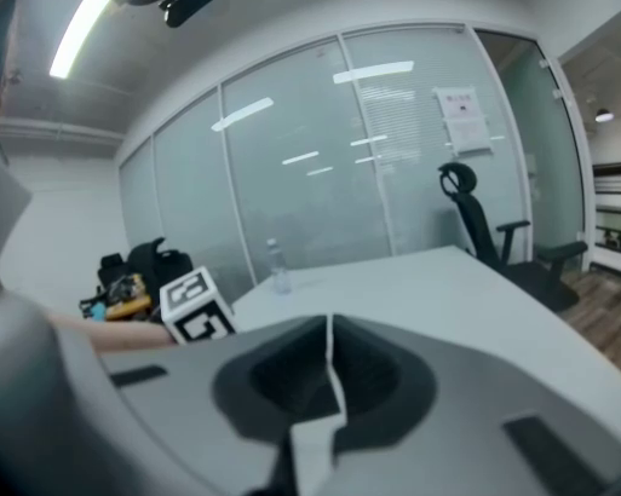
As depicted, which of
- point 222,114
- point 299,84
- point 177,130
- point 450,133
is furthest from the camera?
point 177,130

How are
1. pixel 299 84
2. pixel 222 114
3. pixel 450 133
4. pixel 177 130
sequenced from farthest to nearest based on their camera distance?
pixel 177 130, pixel 222 114, pixel 299 84, pixel 450 133

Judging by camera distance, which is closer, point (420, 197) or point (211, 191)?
point (420, 197)

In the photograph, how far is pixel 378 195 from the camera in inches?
41.69

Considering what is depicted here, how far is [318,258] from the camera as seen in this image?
1.274 metres

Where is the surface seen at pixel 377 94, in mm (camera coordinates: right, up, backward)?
(422, 1002, -893)

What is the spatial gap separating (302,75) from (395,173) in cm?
100.3

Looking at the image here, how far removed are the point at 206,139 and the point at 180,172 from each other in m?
0.440

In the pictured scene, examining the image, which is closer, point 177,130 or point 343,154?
point 343,154

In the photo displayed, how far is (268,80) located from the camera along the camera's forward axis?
106.3cm

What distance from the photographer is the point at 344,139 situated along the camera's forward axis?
103.1 cm

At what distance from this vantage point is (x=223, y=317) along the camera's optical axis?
0.183 m

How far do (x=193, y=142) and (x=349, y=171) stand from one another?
4.842 feet

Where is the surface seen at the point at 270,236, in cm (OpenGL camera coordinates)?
(-30.0, 8.4, -134.7)

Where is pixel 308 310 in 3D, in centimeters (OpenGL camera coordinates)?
(-1.0, -20.5, -58.8)

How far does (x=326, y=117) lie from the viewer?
102.6 centimetres

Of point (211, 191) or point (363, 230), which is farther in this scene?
point (211, 191)

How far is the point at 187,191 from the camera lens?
4.976 ft

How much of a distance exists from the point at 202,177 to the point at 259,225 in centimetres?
73.0

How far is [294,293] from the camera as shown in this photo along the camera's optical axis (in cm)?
74.9

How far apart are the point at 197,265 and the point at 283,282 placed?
1.357m

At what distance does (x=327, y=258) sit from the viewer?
4.121 feet

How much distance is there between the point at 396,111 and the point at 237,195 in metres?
1.298
